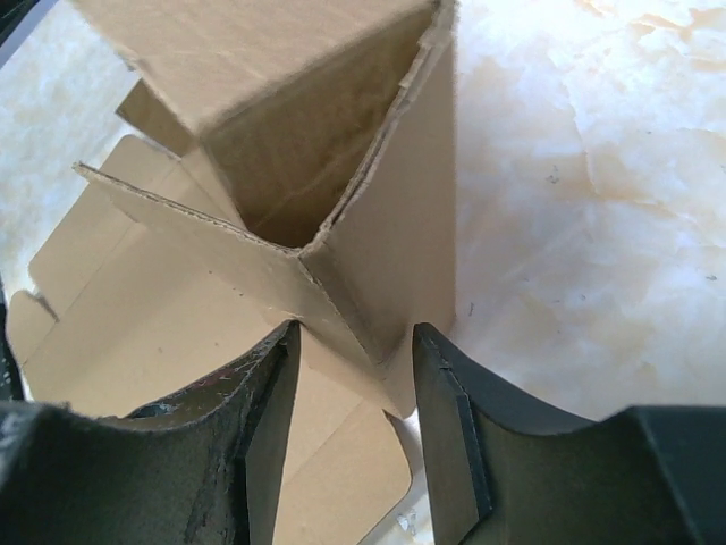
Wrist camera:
From the fingertips, how far forward (along the gripper axis) is the box @ (142, 320)? [inches] Digits only.
=> 4.4
sideways offset the box @ (142, 320) vs gripper
[inches]
=> left by 6.5
